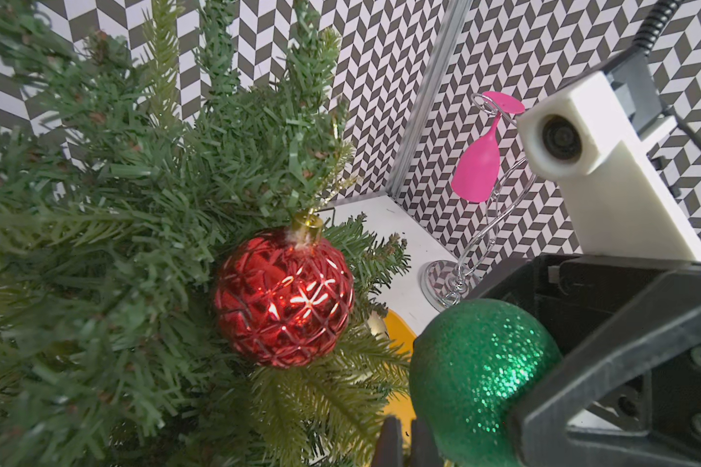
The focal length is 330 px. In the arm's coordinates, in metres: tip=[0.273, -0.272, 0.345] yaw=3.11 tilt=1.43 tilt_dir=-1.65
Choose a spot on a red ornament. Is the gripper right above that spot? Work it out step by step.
Red ornament: pixel (283, 301)
Where the gripper would land: (381, 426)
Gap right in the image ≈ -0.036 m
Gap up in the image ≈ 0.032 m
Image right, in the arm's axes = (cos(yaw), sin(yaw)) = (cos(3.11), sin(3.11)) = (-1.000, 0.032)
Image up, in the arm's axes = (-sin(yaw), cos(yaw)) = (-0.032, -1.000)
Move = gap right × image right + gap up × image up = -0.036 × (-1.000, 0.032) + 0.032 × (-0.032, -1.000) = (0.035, -0.033) m
Target = tip + move = (0.273, -0.272) + (0.035, -0.033) = (0.308, -0.305) m
Distance to move = √(0.035² + (-0.033)²) = 0.048 m
Lined up (within 0.02 m)? 0.048 ≥ 0.02, so no
